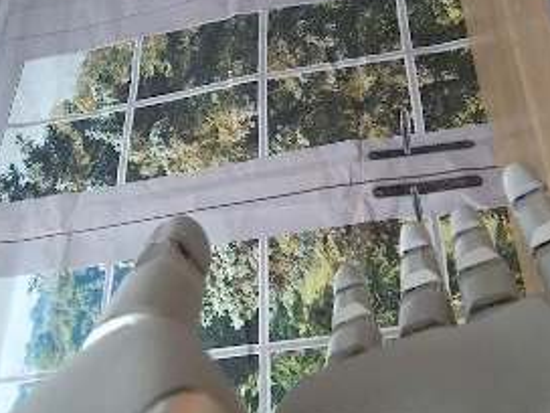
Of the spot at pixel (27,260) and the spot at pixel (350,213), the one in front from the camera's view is the spot at pixel (350,213).
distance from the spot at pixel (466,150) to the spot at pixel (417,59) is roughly 5.5 inches
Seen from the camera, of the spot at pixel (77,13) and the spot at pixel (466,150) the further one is the spot at pixel (77,13).
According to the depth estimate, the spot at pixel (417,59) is 22.3 inches from the camera.
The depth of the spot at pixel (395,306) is 18.1 inches.
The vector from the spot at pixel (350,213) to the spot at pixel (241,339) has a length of 6.9 inches.
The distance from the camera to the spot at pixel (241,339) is 19.8 inches.
